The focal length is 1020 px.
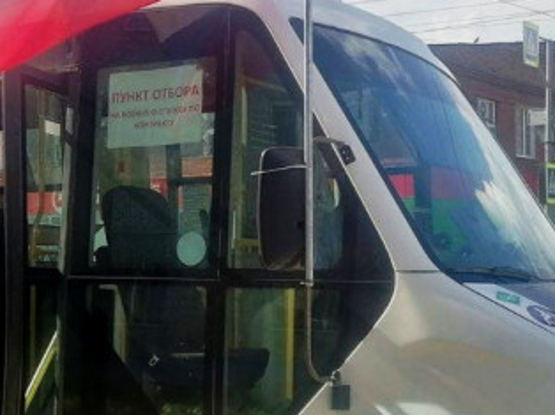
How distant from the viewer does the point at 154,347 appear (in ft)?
15.1

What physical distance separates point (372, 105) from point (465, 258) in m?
0.79

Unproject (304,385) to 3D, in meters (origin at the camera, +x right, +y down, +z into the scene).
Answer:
(0.11, 0.73, 4.19)

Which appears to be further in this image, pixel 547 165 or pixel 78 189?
pixel 547 165

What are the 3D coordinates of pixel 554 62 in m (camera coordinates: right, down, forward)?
(10.14, -5.37, 39.60)

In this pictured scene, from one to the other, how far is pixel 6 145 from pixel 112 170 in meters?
0.54

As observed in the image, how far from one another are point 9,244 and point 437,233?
2000mm

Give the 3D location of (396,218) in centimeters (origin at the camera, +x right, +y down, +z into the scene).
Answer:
(47, 4, 416)

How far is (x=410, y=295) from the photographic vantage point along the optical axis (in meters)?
4.03

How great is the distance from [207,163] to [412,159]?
2.89ft

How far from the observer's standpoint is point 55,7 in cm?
466

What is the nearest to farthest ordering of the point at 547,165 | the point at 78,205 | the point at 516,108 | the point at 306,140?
1. the point at 306,140
2. the point at 78,205
3. the point at 547,165
4. the point at 516,108

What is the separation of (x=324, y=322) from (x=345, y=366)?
20 cm

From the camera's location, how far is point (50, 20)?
4645mm

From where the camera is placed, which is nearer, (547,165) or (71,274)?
(71,274)

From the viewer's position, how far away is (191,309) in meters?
4.50

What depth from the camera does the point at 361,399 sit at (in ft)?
13.2

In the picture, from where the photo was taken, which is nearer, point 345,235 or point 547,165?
point 345,235

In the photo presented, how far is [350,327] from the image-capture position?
4.11 metres

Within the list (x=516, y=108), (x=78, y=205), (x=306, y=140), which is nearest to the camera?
(x=306, y=140)

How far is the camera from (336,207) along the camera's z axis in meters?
4.20

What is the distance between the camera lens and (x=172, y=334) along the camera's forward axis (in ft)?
15.0

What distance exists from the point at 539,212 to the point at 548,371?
1.64 meters
